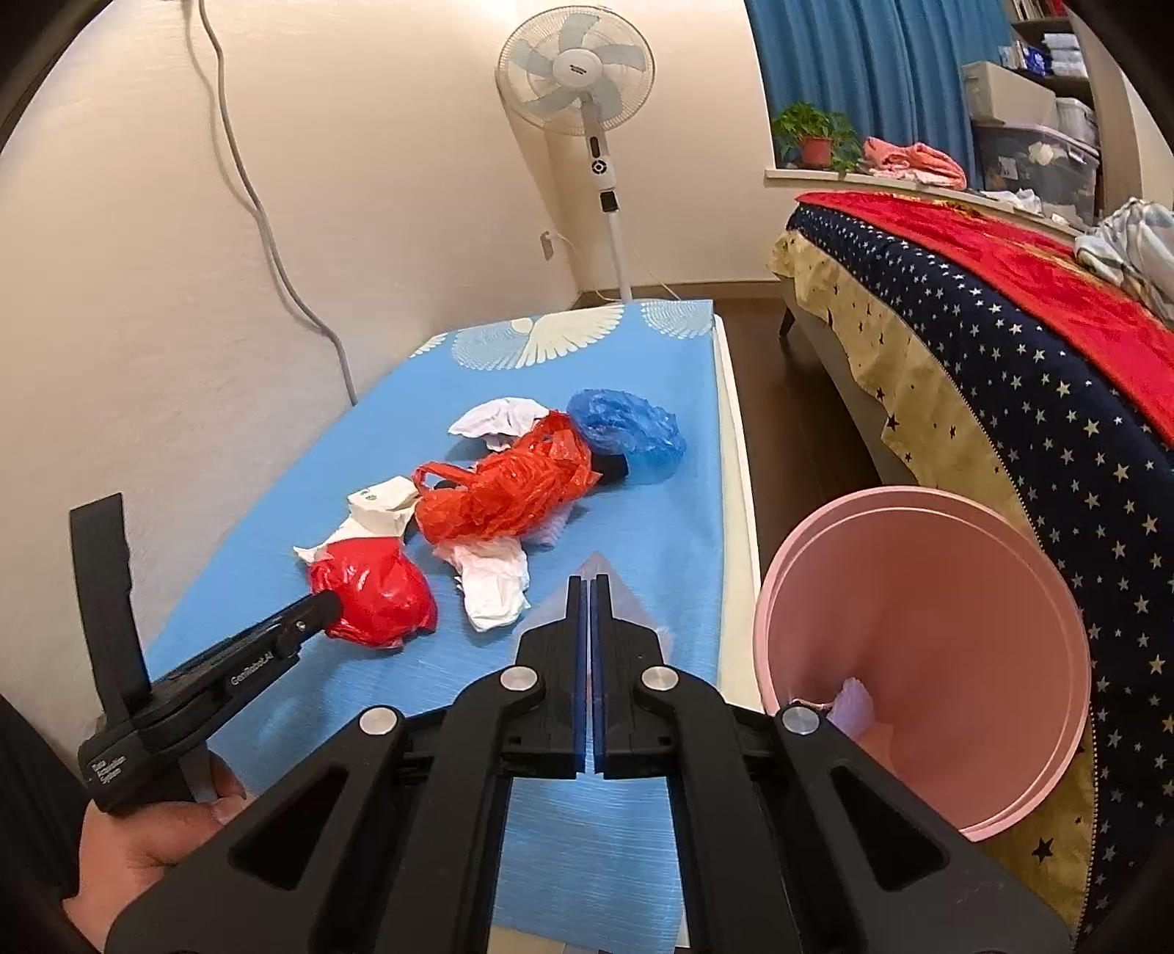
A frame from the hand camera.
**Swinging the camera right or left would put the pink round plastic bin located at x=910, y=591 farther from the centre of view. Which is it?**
left

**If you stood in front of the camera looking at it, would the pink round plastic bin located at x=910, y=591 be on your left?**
yes

